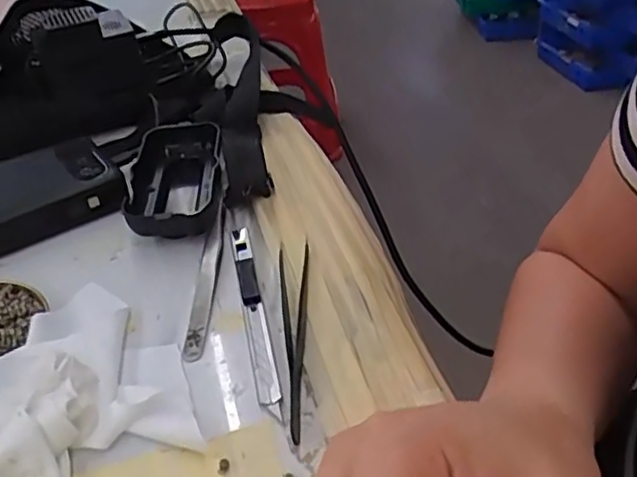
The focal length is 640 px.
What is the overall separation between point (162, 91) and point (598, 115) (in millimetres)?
1882

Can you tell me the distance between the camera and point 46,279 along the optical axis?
360mm

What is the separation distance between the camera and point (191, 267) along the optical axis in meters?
0.365

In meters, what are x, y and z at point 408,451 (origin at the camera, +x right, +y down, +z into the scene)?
(0.024, 0.056, 0.170)

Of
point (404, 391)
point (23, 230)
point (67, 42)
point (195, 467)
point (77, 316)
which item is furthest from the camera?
point (67, 42)

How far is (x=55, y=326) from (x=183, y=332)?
0.062 m

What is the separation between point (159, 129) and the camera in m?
0.446

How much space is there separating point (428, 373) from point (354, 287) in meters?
0.062

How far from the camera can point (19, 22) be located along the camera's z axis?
1.717 ft

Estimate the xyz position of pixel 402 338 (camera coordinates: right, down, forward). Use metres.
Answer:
(0.042, 0.050, 0.319)

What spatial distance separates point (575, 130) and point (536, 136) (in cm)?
12.2

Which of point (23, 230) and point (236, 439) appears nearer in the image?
point (236, 439)

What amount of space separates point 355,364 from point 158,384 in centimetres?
9.2

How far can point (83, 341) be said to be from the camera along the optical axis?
30.9 centimetres

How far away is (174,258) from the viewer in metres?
0.379

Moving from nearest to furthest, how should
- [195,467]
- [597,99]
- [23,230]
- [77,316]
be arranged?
[195,467], [77,316], [23,230], [597,99]

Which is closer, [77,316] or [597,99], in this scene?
[77,316]

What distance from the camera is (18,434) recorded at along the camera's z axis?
25.2 cm

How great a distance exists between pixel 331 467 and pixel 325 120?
383 mm

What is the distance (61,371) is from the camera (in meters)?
0.279

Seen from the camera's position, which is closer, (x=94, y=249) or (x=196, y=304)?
(x=196, y=304)

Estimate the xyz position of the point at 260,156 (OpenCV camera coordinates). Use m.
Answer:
(-0.039, -0.055, 0.428)

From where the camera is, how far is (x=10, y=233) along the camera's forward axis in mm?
379
